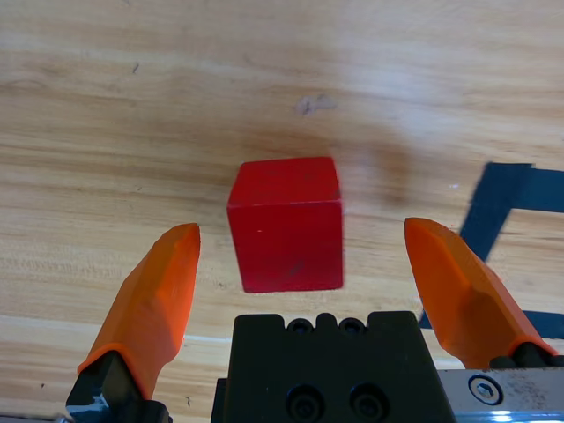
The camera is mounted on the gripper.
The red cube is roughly 4 cm across.
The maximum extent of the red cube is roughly 5 cm.
